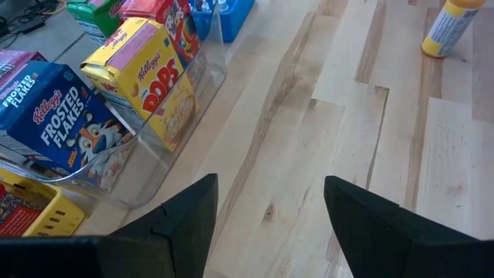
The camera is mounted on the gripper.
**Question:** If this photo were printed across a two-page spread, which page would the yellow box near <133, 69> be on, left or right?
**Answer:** Left.

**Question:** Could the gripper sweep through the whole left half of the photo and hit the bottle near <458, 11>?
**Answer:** No.

